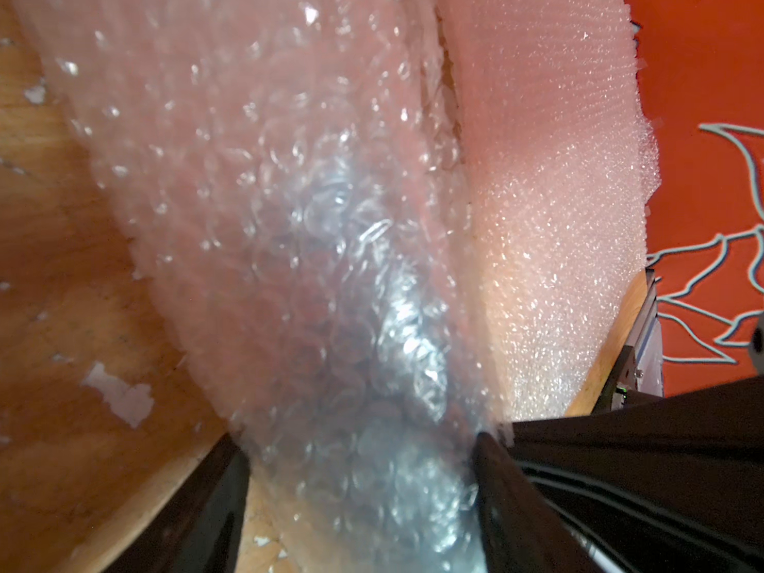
Gripper needs to face the bubble wrap at (555,129). What's the shift across and up/down in mm? Count right and down as positive. -> 145, -50
How far must I push the gripper forward so the fingertips line up with the bubble wrap at (555,129) in mm? -> 204
